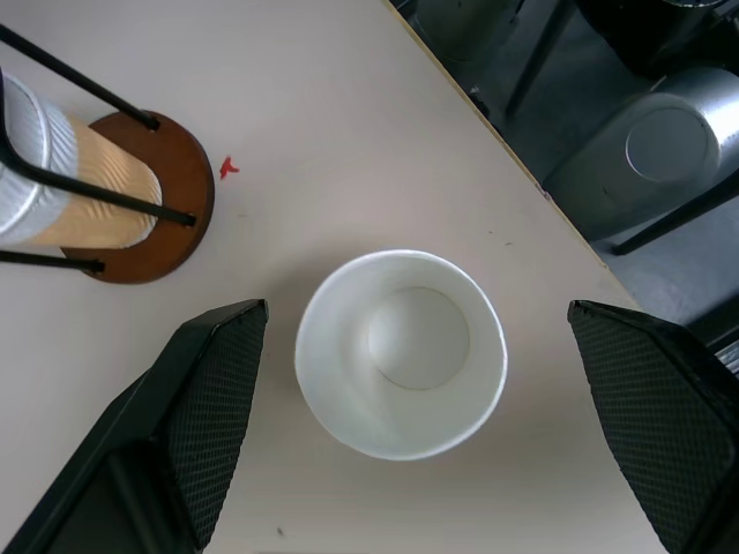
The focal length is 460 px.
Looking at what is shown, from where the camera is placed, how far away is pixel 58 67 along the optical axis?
0.629 ft

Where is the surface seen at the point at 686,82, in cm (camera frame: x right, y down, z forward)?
(23.7, -14.9, 33.6)

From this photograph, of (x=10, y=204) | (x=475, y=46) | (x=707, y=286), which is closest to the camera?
(x=10, y=204)

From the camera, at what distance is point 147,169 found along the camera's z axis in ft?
0.847

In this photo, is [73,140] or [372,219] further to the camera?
[372,219]

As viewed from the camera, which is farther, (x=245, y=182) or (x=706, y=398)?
(x=245, y=182)

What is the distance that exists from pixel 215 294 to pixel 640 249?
2.941ft

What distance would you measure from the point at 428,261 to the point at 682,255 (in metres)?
0.931

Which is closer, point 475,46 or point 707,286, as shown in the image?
point 475,46

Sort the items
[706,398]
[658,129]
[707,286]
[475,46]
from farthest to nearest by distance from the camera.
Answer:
1. [707,286]
2. [475,46]
3. [658,129]
4. [706,398]

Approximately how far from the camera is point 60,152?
0.595 ft

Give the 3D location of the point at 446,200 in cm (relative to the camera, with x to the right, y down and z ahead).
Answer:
(4.2, -4.4, 24.9)

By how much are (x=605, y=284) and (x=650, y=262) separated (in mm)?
792

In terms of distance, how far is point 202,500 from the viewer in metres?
0.070

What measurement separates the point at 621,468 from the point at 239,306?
0.264 feet

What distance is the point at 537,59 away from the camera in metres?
0.776

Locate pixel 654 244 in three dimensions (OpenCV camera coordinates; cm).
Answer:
(56.3, -7.4, 89.5)

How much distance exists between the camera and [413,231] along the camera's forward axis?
0.820 feet

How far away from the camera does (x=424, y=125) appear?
25.3cm

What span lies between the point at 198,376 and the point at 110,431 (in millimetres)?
13

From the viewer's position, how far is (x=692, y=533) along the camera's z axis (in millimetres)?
66

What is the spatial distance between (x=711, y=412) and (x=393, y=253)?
0.367ft

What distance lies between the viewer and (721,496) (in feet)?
0.205
